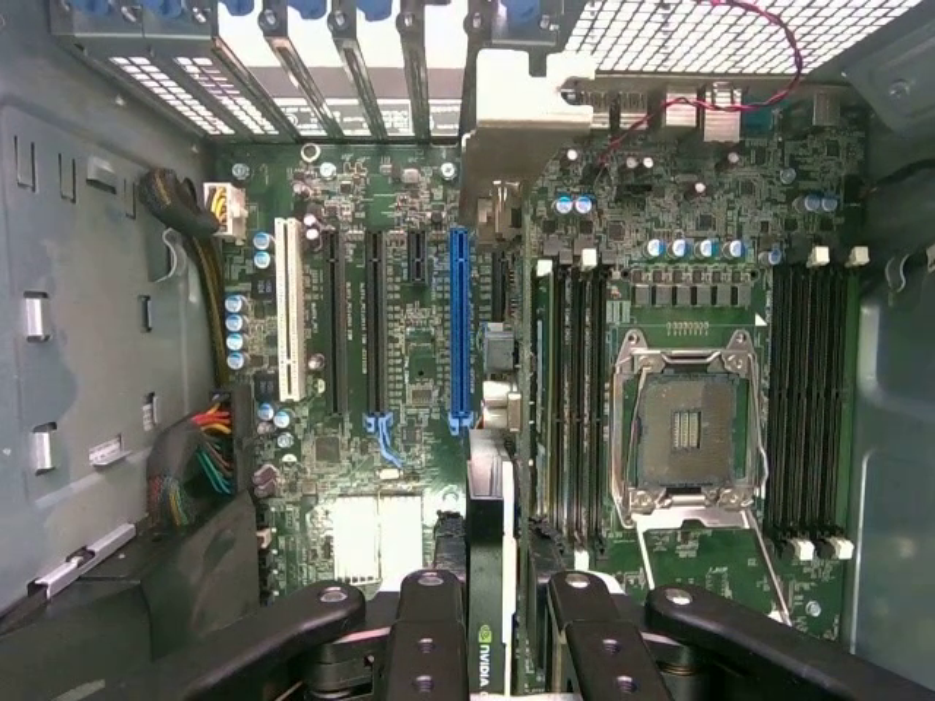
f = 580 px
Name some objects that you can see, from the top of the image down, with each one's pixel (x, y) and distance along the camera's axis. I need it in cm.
black cable bundle: [173, 202]; 21.6 cm
black ram slot: [417, 240]; 28.0 cm
black pcie slot: [374, 244]; 28.0 cm
white pci slot: [288, 257]; 27.1 cm
black pcie slot: [500, 270]; 28.4 cm
black pcie slot: [579, 286]; 28.5 cm
green computer motherboard: [678, 304]; 28.6 cm
black pcie slot: [557, 336]; 28.7 cm
black pcie slot: [336, 364]; 28.5 cm
blue pcie slot: [460, 415]; 28.2 cm
metal cpu socket: [688, 427]; 29.4 cm
black pcie slot: [596, 472]; 29.4 cm

